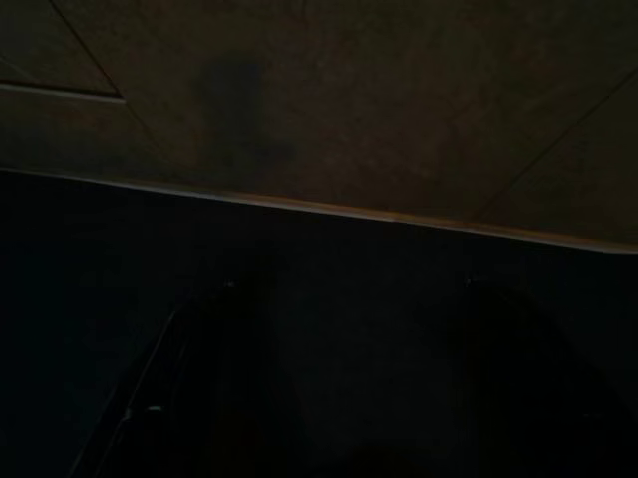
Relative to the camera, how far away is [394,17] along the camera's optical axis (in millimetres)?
330

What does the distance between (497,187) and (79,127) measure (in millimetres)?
596

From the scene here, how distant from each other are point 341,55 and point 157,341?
0.35m

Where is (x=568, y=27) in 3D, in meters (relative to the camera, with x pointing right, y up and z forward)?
(0.196, 0.160, 0.316)

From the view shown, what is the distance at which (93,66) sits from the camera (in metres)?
0.43

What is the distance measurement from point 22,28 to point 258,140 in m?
0.26

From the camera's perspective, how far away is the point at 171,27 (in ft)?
1.20

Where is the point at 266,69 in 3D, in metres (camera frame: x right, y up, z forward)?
(-0.051, 0.161, 0.401)

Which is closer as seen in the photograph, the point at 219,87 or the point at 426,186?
the point at 219,87

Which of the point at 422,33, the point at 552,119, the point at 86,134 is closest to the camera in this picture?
the point at 422,33

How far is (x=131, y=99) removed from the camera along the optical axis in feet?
1.57

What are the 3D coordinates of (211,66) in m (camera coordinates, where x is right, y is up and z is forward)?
(-0.107, 0.167, 0.408)

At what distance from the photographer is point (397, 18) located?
1.084ft

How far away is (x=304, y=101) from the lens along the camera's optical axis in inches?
17.31

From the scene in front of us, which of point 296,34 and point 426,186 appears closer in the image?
point 296,34

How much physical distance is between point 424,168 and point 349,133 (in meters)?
0.12

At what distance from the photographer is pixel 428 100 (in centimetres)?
41.3

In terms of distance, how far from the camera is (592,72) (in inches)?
13.92

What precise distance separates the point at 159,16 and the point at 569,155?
0.46 m

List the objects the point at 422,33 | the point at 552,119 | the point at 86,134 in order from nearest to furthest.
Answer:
the point at 422,33
the point at 552,119
the point at 86,134

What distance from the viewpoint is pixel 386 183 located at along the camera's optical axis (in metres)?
0.60

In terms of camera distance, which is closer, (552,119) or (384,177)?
(552,119)

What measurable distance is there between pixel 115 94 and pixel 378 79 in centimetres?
30.8
